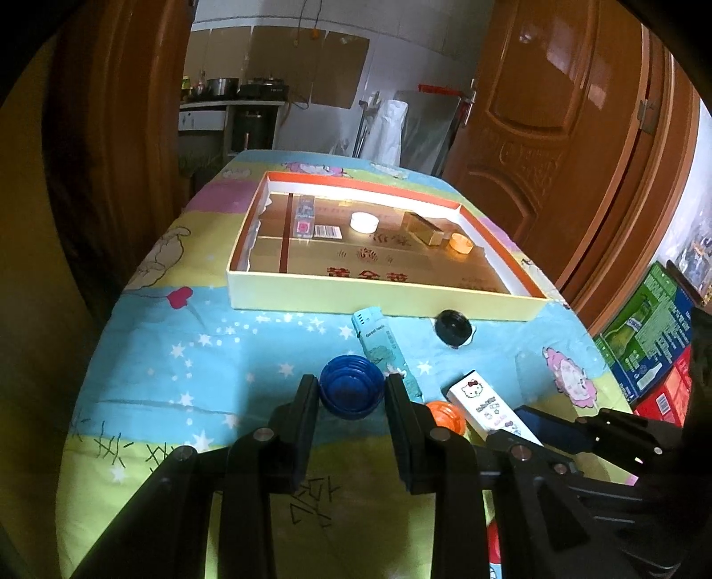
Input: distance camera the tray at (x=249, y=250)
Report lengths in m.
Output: 0.224 meters
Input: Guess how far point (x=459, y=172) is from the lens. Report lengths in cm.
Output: 102.3 centimeters
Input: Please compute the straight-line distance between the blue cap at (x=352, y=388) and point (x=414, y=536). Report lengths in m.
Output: 0.086 meters
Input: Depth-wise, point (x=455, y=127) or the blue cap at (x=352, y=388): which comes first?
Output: The blue cap at (x=352, y=388)
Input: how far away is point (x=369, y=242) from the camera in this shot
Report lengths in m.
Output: 0.274 meters
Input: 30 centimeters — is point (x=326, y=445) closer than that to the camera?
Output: Yes
